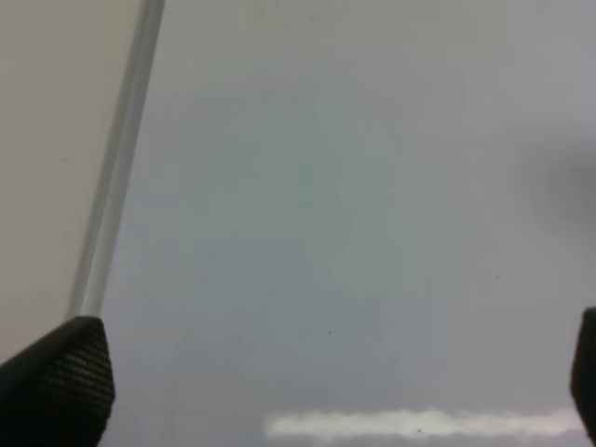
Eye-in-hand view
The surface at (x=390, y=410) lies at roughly 34 cm from the camera.
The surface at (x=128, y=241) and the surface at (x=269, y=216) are 11 cm apart.
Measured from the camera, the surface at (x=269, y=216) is 43 cm away.
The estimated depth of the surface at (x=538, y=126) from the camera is 45 cm.
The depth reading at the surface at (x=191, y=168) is 45 cm.
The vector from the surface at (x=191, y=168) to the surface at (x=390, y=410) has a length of 24 cm.
